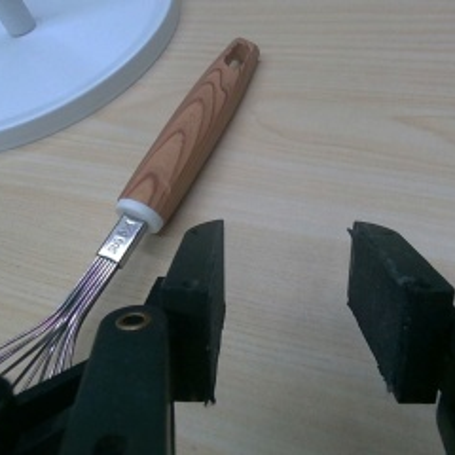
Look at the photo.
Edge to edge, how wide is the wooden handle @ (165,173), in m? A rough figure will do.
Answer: 0.02 meters
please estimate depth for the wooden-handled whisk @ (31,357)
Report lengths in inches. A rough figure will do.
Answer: 6 inches
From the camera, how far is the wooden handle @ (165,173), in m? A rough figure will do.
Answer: 0.17 meters
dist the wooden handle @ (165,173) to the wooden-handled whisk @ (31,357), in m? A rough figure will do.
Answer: 0.09 meters
